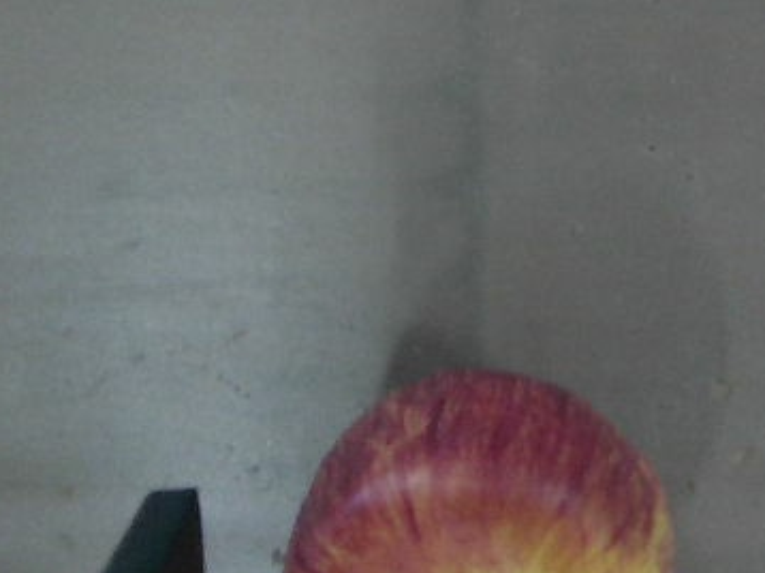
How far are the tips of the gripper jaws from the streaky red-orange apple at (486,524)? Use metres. 0.017 metres.
